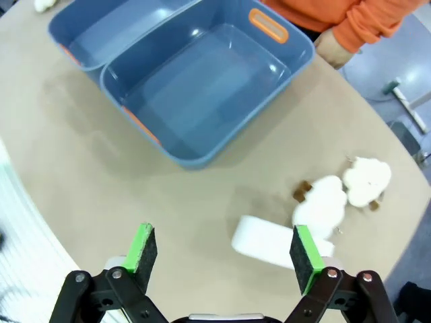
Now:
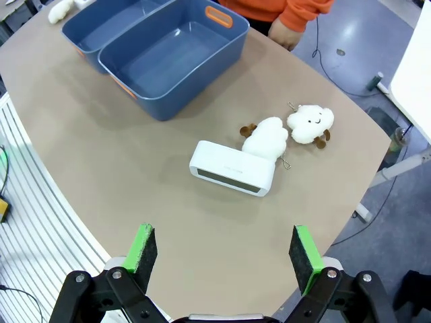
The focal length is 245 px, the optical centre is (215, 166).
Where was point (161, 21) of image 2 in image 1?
[189, 24]
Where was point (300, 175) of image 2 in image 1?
[349, 241]
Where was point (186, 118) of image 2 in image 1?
[223, 169]
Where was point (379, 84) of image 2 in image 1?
[395, 89]
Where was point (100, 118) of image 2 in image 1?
[106, 158]
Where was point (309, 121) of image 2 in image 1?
[369, 183]
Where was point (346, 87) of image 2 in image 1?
[363, 89]
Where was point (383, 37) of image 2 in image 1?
[401, 37]
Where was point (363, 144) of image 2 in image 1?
[410, 199]
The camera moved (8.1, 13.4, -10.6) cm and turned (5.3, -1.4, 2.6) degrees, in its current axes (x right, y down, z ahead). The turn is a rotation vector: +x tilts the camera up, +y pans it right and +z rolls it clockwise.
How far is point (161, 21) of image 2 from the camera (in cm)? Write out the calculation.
Match in image 1: (189, 24)
Lens distortion: too large to triangulate
Depth by eye ≈ 49.4 cm
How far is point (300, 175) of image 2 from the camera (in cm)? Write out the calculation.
Match in image 1: (349, 241)
Lens distortion: too large to triangulate
Depth by eye ≈ 45.1 cm
